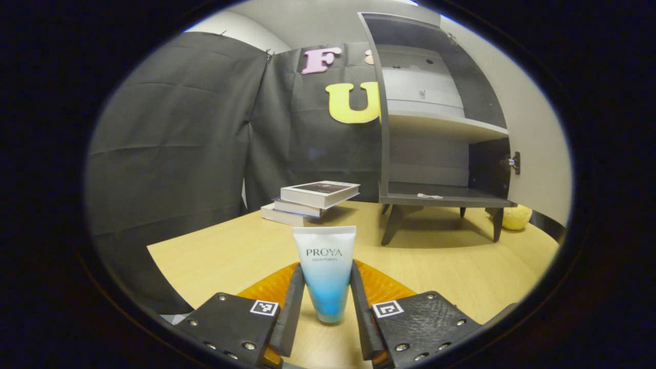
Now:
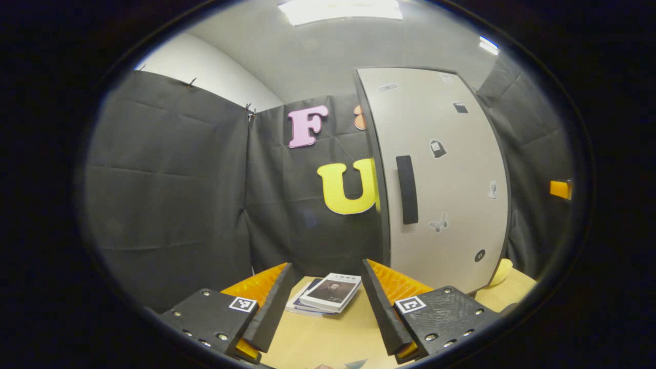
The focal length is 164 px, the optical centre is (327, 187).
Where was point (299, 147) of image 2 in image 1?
[311, 73]
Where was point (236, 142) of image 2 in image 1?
[252, 71]
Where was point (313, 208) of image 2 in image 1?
[317, 117]
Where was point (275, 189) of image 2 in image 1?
[283, 104]
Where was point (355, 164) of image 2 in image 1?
[363, 84]
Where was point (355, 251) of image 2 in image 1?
[353, 165]
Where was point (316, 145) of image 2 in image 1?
[327, 72]
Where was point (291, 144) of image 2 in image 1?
[304, 71]
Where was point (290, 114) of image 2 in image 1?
[306, 52]
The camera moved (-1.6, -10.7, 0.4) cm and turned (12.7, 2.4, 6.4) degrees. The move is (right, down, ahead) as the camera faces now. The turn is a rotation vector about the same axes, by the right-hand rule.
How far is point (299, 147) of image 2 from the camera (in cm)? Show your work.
Same point in image 1: (311, 73)
Lens distortion: too large to triangulate
Depth by eye ≈ 29.8 cm
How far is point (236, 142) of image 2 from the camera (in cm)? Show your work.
Same point in image 1: (252, 71)
Lens distortion: too large to triangulate
Depth by eye ≈ 29.3 cm
